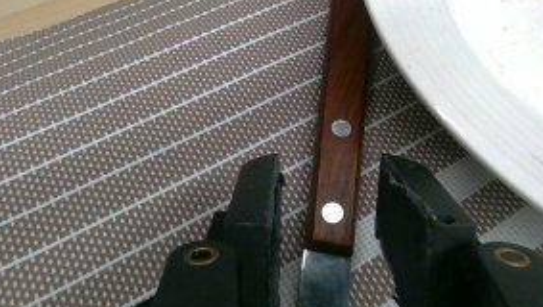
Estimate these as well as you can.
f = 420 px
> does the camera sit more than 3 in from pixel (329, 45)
Yes
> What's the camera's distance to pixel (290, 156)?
13.1 cm
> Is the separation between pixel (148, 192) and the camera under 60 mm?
No
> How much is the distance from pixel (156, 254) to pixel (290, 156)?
4.9 cm
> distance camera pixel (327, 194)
9.8 cm
